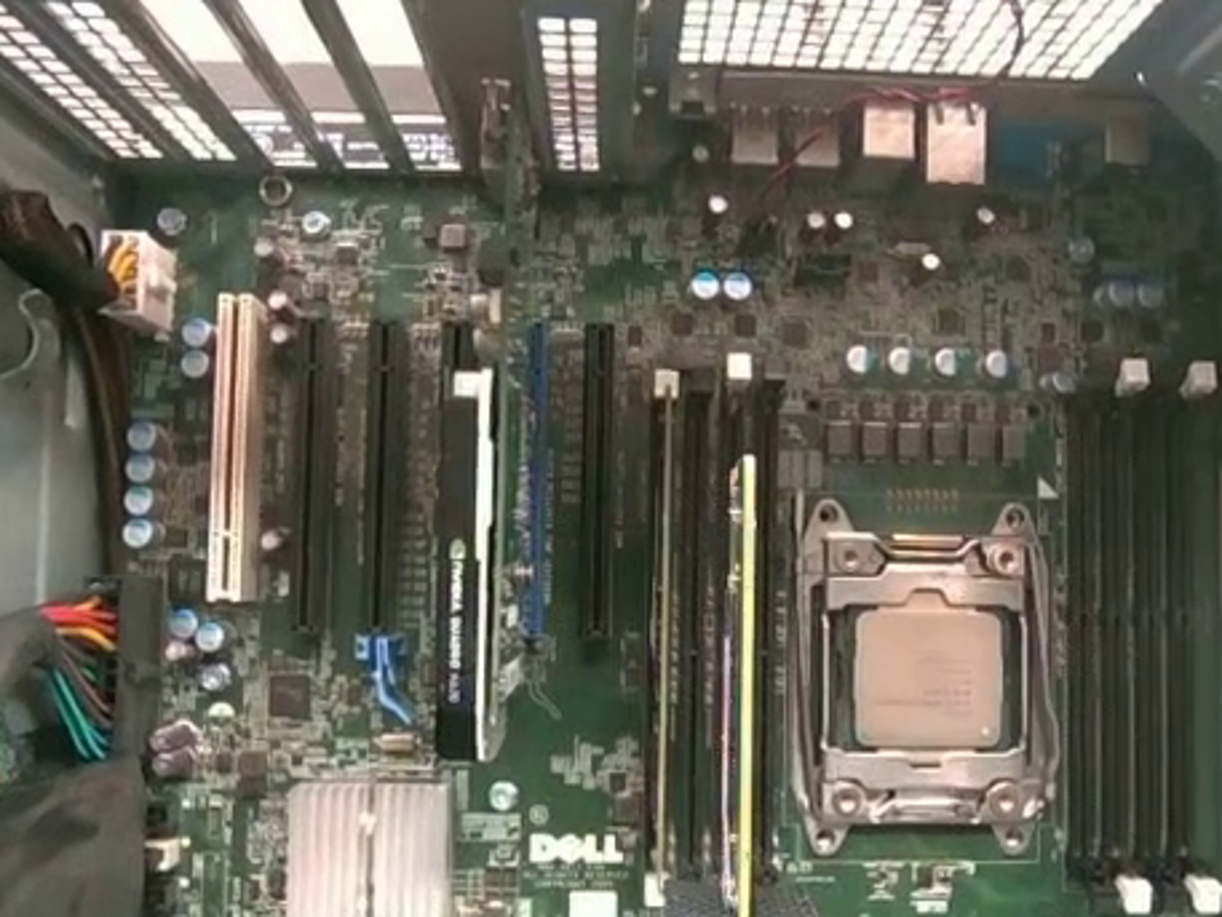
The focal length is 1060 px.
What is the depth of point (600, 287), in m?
0.313
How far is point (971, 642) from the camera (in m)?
0.305
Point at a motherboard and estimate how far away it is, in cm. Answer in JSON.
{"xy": [621, 549], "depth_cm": 30.9}
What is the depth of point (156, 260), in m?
0.293
